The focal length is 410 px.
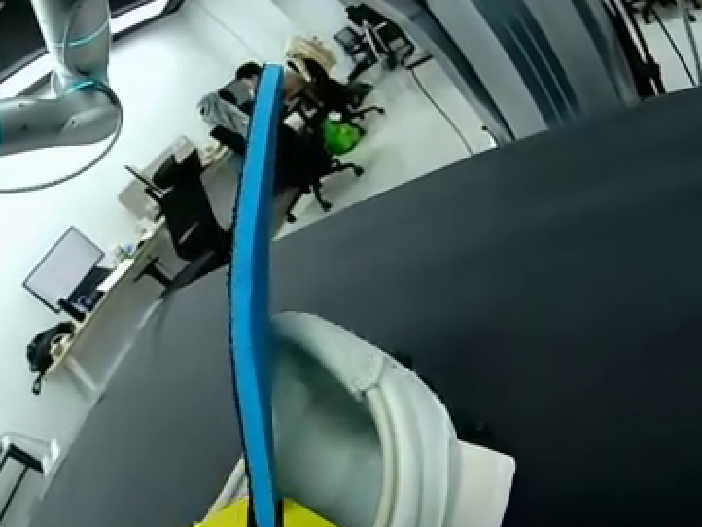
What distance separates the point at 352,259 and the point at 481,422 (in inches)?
9.43

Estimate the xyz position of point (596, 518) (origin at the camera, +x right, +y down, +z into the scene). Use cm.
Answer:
(10.6, 9.2, 12.1)

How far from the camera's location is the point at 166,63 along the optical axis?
12.082ft

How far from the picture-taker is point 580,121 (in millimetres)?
328

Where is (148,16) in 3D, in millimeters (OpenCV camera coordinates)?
(-1900, -2759, 3423)

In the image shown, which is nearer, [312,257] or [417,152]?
[312,257]

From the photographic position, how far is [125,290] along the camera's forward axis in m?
2.310

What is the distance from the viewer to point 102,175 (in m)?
2.895

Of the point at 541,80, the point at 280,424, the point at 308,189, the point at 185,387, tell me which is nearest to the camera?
the point at 280,424

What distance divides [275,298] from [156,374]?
0.791 feet

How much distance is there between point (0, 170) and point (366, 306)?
3.376m

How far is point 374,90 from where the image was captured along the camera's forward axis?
15.618ft

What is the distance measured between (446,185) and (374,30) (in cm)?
517.3

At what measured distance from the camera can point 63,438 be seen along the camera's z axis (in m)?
2.140

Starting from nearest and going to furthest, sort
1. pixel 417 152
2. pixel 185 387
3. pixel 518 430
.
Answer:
pixel 518 430
pixel 185 387
pixel 417 152

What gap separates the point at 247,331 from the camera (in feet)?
0.287

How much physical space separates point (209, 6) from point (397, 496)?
540.8cm

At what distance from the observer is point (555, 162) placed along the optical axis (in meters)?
0.311

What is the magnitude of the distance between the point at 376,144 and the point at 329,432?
3.279 meters

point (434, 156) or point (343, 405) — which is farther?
point (434, 156)

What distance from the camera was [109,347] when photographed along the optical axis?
7.155 ft

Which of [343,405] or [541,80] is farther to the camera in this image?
[541,80]

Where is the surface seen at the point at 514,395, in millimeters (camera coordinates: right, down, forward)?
(86, 62, 192)
